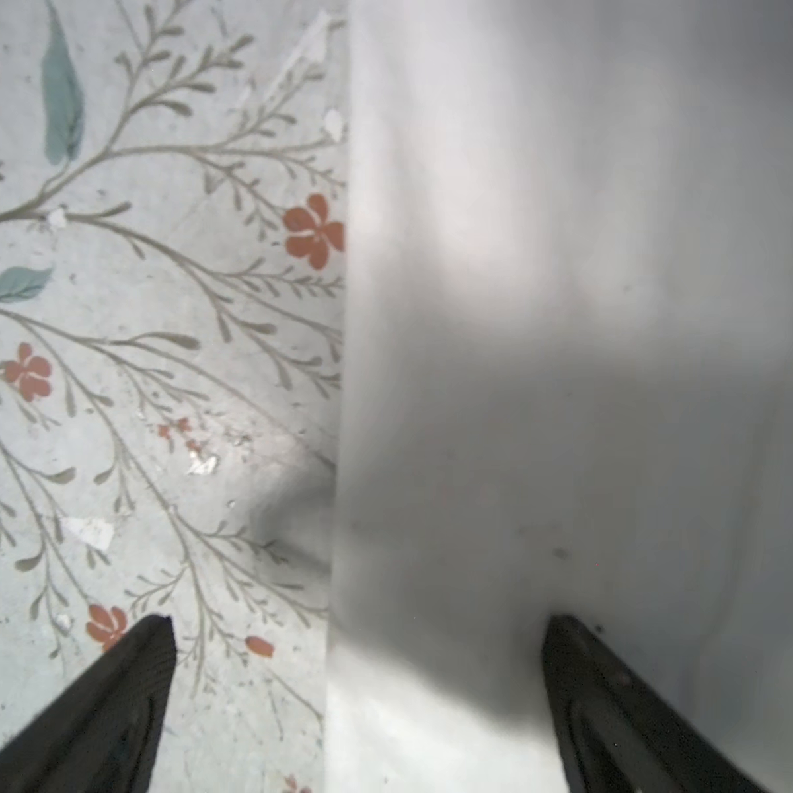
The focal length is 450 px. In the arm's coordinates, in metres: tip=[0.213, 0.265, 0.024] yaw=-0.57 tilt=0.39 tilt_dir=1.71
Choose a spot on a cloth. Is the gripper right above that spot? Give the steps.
Cloth: pixel (641, 344)
Where the gripper would land: (369, 602)
Gap right in the picture ≈ 0.051 m
Gap up in the picture ≈ 0.059 m
Picture right, in the arm's axes = (cos(yaw), sin(yaw)) = (cos(-0.57), sin(-0.57)) = (0.842, -0.540)
Picture up, in the arm's axes = (-sin(yaw), cos(yaw)) = (0.540, 0.842)
Move = gap right · picture right + gap up · picture up = 0.051 · (0.842, -0.540) + 0.059 · (0.540, 0.842) = (0.075, 0.022) m
Target = tip + move = (0.213, 0.265) + (0.075, 0.022) = (0.288, 0.287) m
Length of the move = √(0.075² + 0.022²) = 0.078 m
Lined up (within 0.02 m)? 0.078 ≥ 0.02, so no
